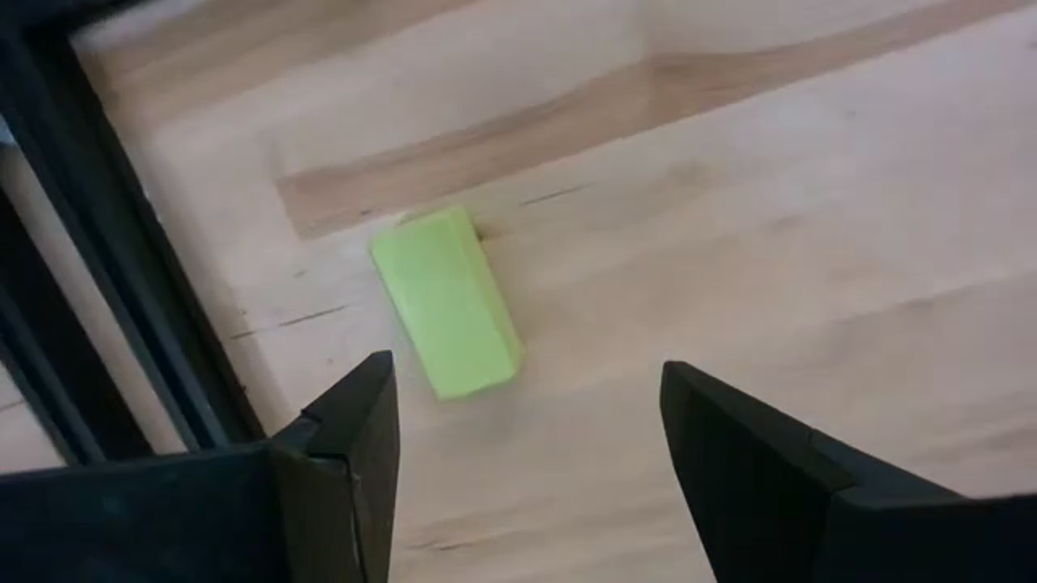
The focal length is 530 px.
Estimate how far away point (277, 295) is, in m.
0.204
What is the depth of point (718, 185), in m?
0.179
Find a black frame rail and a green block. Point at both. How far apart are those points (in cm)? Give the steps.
Black frame rail: pixel (133, 279), depth ≈ 18.7 cm
Green block: pixel (446, 303), depth ≈ 17.4 cm
Gap across the image ≈ 11.5 cm
Depth gap = 18.7 - 17.4 = 1.3 cm
Distance = √(gap across the image² + depth gap²) = √(11.5² + 1.3²) = 11.6 cm
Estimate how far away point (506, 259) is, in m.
0.192
